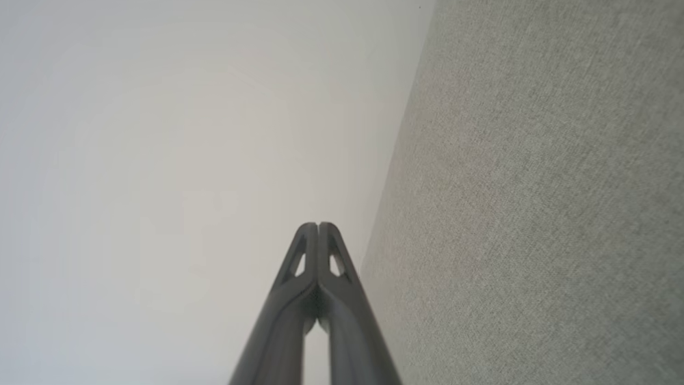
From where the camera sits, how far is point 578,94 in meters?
0.157

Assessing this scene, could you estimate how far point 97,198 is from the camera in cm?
53.1

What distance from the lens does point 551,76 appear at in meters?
0.172

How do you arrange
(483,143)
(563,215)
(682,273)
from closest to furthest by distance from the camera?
(682,273), (563,215), (483,143)

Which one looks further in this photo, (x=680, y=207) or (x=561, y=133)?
(x=561, y=133)

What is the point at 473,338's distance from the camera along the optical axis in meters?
0.224

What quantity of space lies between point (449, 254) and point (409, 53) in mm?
408

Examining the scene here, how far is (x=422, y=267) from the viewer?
0.298m

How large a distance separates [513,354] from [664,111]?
13.7 cm

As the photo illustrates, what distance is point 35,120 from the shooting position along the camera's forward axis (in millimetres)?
443

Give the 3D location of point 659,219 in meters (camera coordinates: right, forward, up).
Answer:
(0.113, 0.125, -0.010)

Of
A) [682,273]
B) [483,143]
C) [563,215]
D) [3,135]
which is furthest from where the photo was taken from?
[3,135]

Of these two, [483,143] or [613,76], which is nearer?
[613,76]

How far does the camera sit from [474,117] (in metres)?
0.235

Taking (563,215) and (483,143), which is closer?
(563,215)

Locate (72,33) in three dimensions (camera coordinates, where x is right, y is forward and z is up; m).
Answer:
(-0.360, 0.399, 0.212)

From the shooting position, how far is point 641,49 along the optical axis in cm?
13.0

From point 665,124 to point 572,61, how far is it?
0.179 feet

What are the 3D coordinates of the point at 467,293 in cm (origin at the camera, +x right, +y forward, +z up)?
(8.2, 23.2, -6.7)

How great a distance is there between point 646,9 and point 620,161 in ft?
0.193

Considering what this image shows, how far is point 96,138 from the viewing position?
18.96 inches

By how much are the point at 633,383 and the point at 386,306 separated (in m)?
0.263

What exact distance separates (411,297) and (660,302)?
0.208 meters
